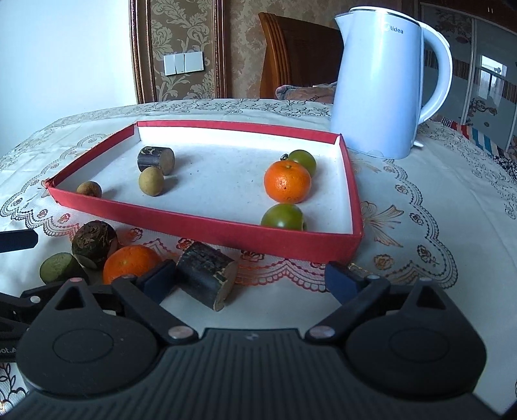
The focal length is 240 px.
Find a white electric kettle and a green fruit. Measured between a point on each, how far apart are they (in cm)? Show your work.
White electric kettle: at (377, 110), depth ≈ 29.6 cm
Green fruit: at (284, 216), depth ≈ 16.6 cm
Difference across the image ≈ 21.6 cm
Depth difference = 29.6 − 16.6 = 13.0 cm
Distance = √(difference across the image² + depth difference²) = √(21.6² + 13.0²) = 25.2 cm
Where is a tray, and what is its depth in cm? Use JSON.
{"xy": [214, 200], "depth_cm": 23.1}
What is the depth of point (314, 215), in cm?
21.3
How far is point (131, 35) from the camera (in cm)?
66.3
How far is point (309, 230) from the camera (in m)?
0.198
